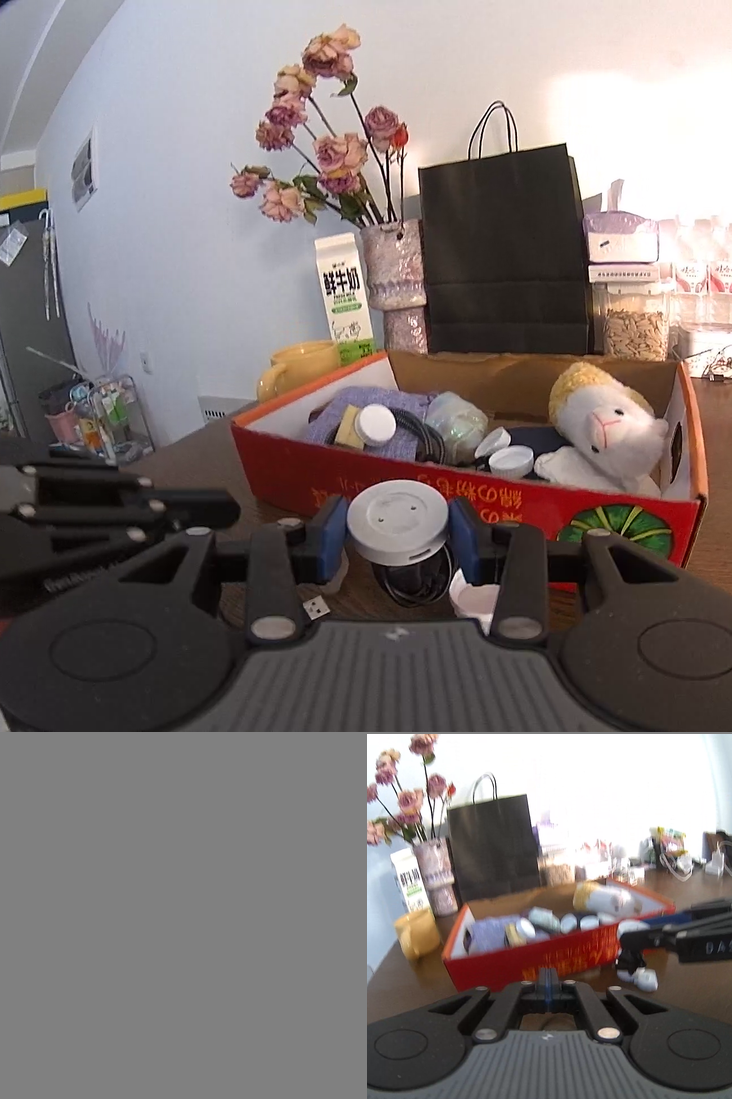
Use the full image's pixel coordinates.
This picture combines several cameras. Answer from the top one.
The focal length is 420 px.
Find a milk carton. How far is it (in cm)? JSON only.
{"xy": [344, 293], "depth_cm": 67.6}
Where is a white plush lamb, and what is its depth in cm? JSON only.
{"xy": [606, 433], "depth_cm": 22.8}
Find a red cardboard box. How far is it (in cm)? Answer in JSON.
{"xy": [510, 504], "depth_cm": 19.5}
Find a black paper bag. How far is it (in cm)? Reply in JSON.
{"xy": [503, 253], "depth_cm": 57.6}
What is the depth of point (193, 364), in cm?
129.2
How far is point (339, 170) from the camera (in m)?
0.551
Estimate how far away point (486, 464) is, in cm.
29.1
